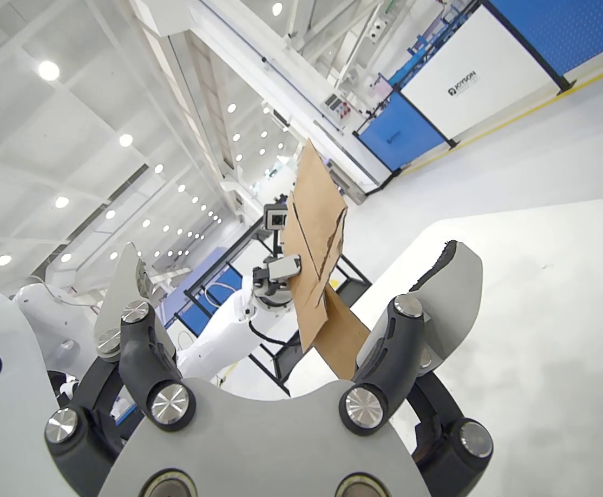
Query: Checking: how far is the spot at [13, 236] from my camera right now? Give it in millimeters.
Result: 3029
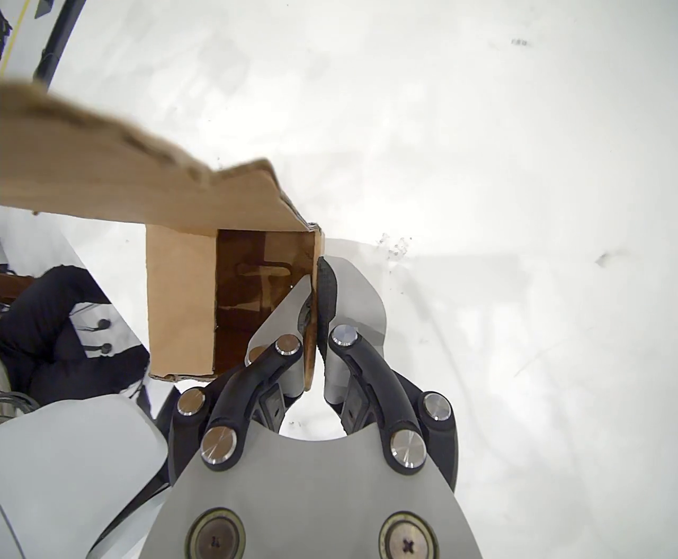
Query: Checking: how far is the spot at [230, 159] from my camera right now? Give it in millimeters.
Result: 252
